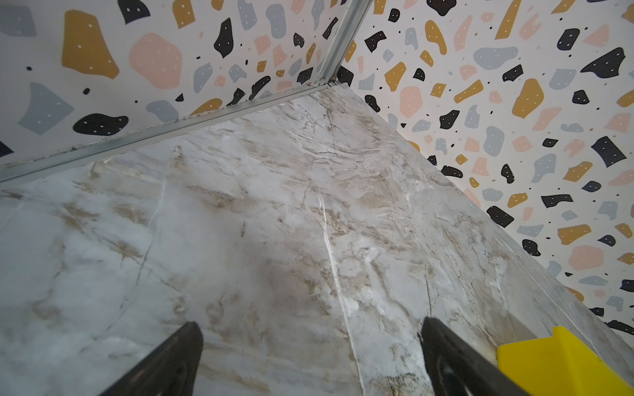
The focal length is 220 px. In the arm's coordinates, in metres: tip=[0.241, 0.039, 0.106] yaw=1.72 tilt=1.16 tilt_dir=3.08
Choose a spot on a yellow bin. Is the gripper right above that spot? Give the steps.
Yellow bin: pixel (553, 365)
Spot straight below the gripper: (250, 360)
Error right in the picture ≈ 0.304 m
Error up in the picture ≈ -0.002 m
Picture right, in the arm's axes = (cos(yaw), sin(yaw)) = (cos(1.72), sin(1.72)) = (-0.149, 0.989)
Picture up, in the arm's axes = (-sin(yaw), cos(yaw)) = (-0.989, -0.149)
Move = error right × picture right + error up × picture up = 0.304 × (-0.149, 0.989) + (-0.002) × (-0.989, -0.149) = (-0.043, 0.301) m
Goal = tip + move = (0.241, 0.039) + (-0.043, 0.301) = (0.198, 0.340) m
Distance to move = √((-0.043)² + 0.301²) = 0.304 m
Lined up (within 0.02 m)? 0.304 ≥ 0.02, so no
